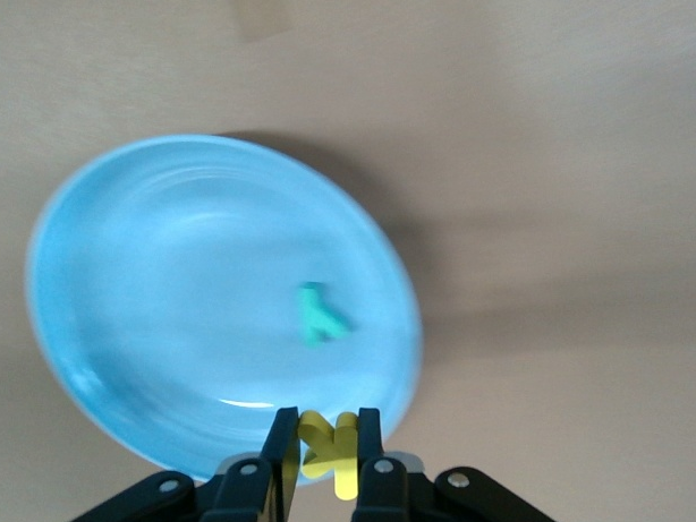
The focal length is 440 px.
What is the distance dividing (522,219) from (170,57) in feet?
0.58

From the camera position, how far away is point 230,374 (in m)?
0.25

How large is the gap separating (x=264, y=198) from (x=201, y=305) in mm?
72

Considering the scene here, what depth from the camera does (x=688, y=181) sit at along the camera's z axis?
18.9 centimetres

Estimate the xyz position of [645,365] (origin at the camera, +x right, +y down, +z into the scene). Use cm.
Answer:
(15.4, 5.4, 22.2)

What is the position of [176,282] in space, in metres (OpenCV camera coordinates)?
(-0.091, 0.011, 0.233)

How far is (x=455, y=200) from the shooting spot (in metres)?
0.20

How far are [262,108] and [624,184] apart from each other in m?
0.17

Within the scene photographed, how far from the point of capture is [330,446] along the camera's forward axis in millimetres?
147

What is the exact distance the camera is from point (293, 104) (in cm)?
19.9

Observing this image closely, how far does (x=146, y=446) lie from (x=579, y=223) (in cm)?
26.3

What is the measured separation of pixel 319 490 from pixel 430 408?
97 mm

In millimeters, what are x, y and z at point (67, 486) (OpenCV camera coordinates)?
(-197, 159, 307)

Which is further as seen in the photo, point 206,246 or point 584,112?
point 206,246

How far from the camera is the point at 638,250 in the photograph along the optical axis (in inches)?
7.97

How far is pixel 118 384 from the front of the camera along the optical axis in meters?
0.25

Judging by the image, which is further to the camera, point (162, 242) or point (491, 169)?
point (162, 242)

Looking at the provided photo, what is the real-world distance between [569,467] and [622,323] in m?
0.10

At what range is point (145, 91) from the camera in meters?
0.20

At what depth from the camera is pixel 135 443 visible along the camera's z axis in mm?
253

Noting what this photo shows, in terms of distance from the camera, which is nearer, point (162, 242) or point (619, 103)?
point (619, 103)
